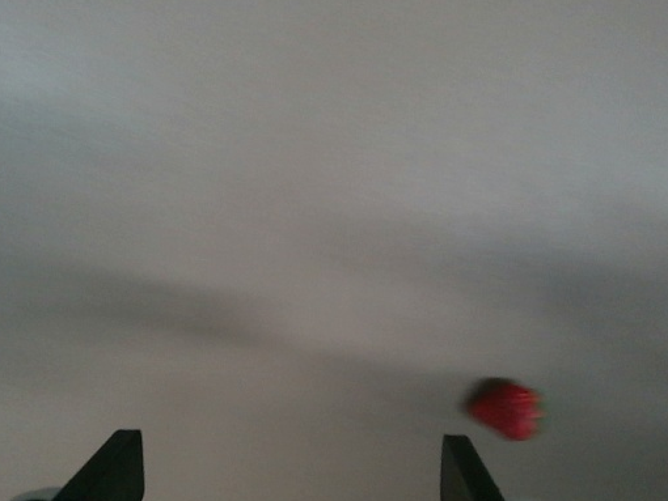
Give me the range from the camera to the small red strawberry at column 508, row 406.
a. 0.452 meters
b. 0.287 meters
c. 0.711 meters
b
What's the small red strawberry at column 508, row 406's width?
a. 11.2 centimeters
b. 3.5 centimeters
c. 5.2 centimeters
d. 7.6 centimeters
b
